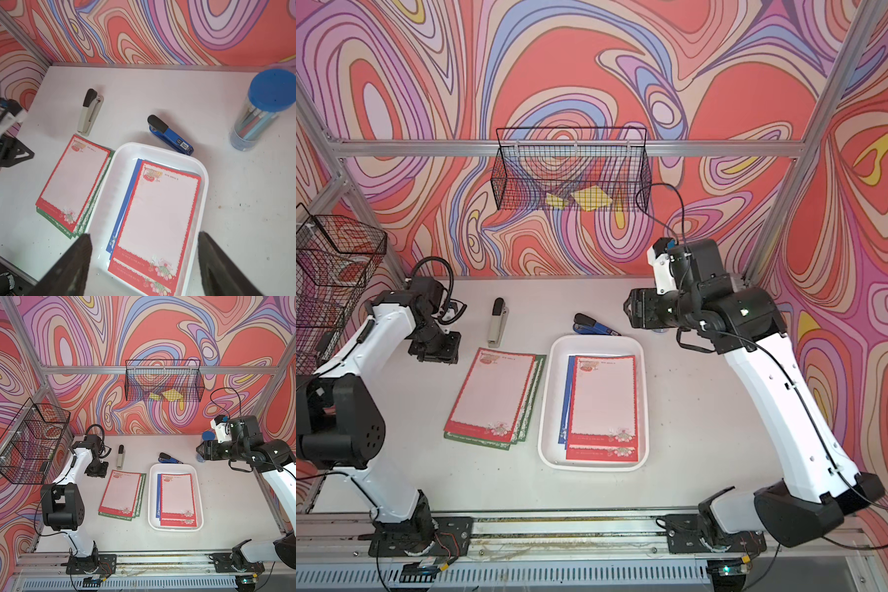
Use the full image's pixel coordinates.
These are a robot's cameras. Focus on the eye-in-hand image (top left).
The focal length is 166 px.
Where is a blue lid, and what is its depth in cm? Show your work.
Location: (275, 89)
Edges: (268, 111), (282, 69)
Span in pixels = √((282 − 268)² + (111 − 69)²) = 44 px
Physical span ≈ 6.9 cm
Depth = focal length × physical span ÷ span in pixels = 166 × 6.9 ÷ 44 = 26.0 cm
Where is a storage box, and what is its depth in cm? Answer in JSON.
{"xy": [205, 179], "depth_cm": 37.5}
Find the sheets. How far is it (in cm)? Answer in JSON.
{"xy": [162, 205], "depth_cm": 44.5}
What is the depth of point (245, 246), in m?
0.370
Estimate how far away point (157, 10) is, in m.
0.473
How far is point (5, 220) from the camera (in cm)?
57.1
